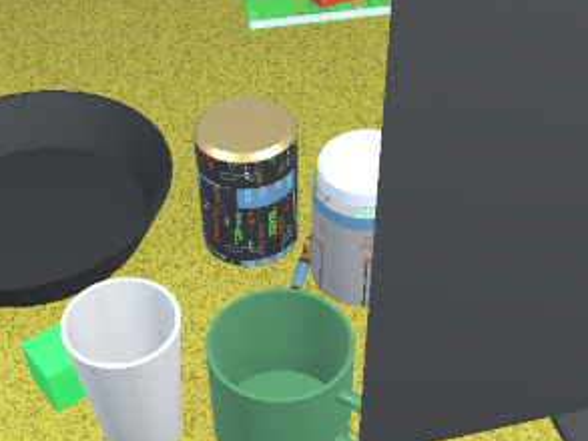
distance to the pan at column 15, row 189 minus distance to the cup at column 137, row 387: 262 millimetres
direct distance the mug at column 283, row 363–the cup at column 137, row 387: 140 millimetres
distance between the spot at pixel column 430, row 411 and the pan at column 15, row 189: 466 millimetres
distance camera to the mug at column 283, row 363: 662 millimetres
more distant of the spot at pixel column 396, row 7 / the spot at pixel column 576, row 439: The spot at pixel column 576, row 439
